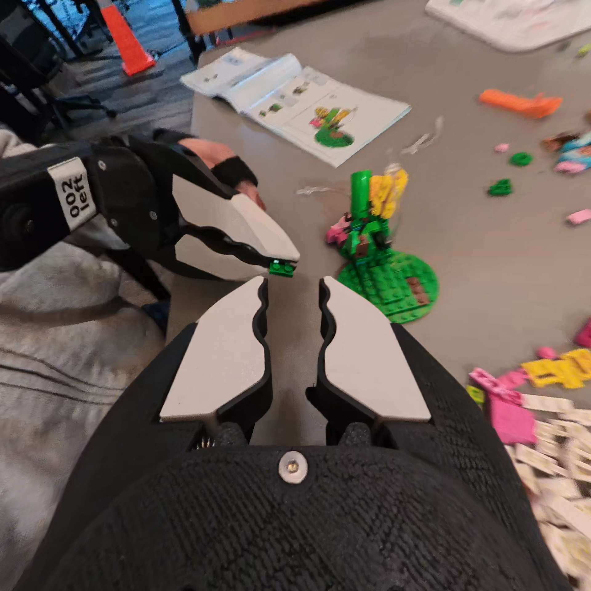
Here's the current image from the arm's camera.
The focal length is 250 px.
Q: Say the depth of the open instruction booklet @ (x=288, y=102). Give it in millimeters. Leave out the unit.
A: 348
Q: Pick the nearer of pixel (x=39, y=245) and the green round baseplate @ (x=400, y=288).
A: pixel (x=39, y=245)
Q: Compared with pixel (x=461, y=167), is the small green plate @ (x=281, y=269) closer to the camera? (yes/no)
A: yes
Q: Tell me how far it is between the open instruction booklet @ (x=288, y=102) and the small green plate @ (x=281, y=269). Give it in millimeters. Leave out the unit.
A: 314
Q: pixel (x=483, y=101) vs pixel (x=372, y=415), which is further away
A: pixel (x=483, y=101)
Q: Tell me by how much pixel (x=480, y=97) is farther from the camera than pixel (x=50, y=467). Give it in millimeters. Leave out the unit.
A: 124
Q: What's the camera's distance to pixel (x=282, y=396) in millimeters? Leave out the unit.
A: 177
